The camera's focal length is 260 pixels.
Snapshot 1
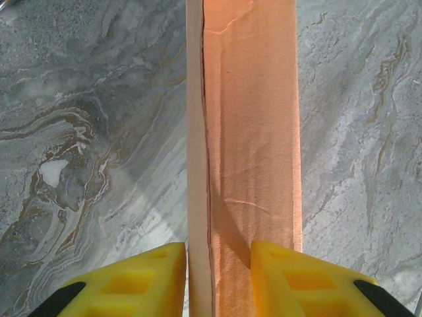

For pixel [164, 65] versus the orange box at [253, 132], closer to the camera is the orange box at [253, 132].
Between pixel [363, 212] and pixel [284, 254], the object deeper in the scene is pixel [363, 212].
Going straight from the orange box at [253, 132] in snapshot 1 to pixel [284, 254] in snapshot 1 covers 0.042 metres.
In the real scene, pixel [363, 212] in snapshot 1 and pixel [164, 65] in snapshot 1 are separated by 0.190 metres, point to point.
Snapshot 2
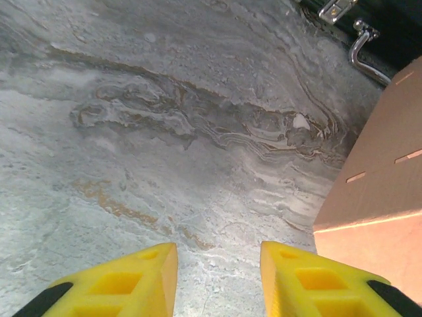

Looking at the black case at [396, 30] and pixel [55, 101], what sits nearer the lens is pixel [55, 101].
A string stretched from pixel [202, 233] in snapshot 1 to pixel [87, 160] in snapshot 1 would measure 0.140 metres.
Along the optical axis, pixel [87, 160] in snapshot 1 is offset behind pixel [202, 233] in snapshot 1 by 0.105 metres.
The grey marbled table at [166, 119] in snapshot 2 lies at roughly 0.237 metres from the camera.
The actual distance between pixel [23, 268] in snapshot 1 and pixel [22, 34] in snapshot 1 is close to 0.175 metres.
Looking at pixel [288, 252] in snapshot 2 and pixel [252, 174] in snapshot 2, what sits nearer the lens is pixel [288, 252] in snapshot 2.
